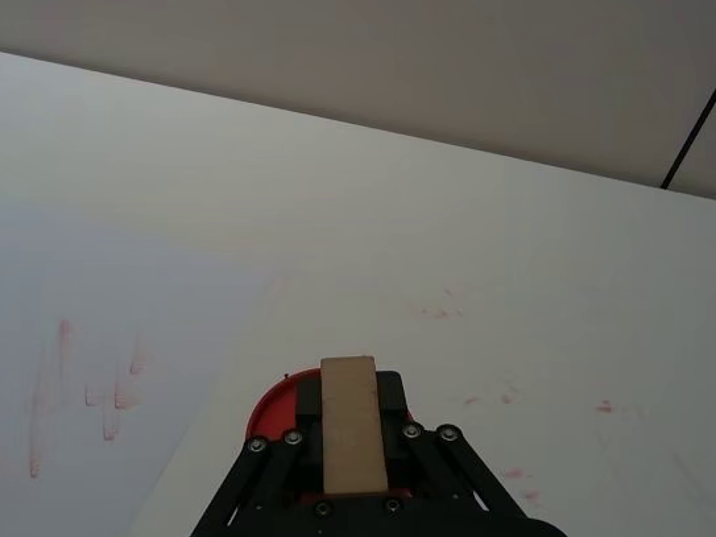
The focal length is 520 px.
In camera coordinates, the stamp at pixel (352, 421) has a depth of 14.5 cm.
In camera coordinates, point (600, 165) has a depth of 41.2 cm.
In camera coordinates, point (314, 305) has a depth of 25.9 cm.
In camera coordinates, point (16, 490) has a depth of 17.9 cm.
